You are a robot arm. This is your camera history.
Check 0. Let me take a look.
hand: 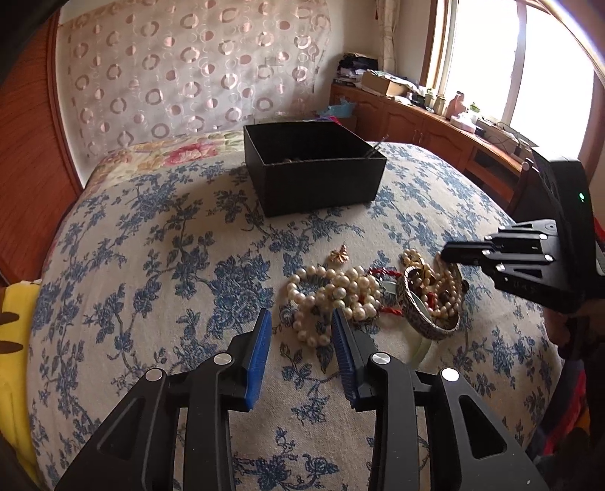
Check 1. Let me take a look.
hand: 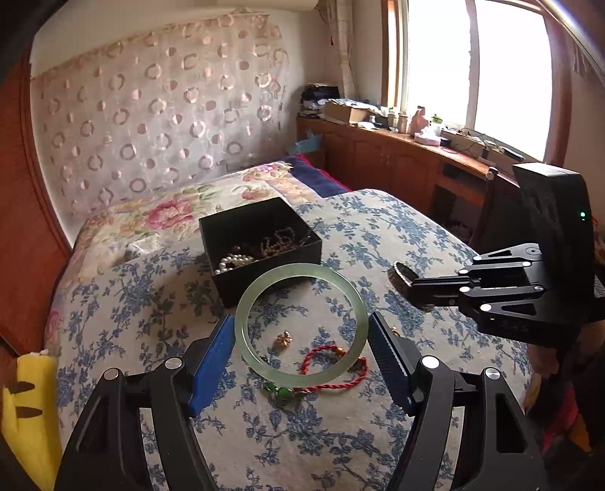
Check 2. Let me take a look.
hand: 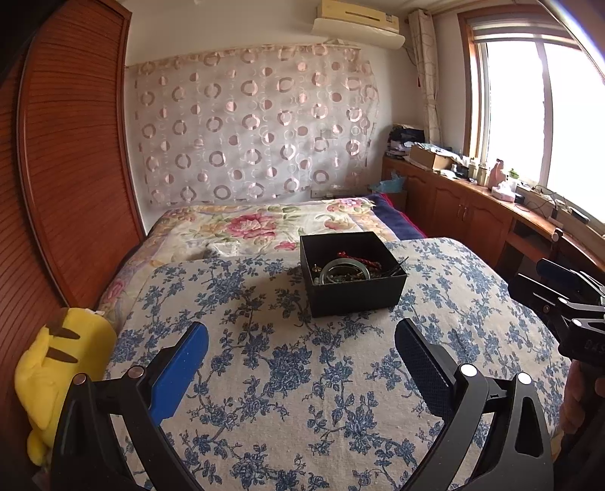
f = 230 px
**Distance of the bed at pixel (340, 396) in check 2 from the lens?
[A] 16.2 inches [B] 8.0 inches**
[B] 8.0 inches

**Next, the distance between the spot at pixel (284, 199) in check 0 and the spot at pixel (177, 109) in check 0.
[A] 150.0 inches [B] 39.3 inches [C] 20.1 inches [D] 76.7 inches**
[D] 76.7 inches

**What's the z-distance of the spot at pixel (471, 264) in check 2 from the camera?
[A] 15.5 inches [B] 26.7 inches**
[A] 15.5 inches

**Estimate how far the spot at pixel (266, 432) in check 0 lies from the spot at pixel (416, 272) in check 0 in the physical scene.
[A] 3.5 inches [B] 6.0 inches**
[B] 6.0 inches

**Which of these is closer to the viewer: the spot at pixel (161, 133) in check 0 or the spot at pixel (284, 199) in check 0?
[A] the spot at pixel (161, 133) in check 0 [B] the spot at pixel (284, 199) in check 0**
[B] the spot at pixel (284, 199) in check 0

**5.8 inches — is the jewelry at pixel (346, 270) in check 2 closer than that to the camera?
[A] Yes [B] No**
[B] No

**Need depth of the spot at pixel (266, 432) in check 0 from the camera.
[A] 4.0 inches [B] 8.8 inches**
[A] 4.0 inches

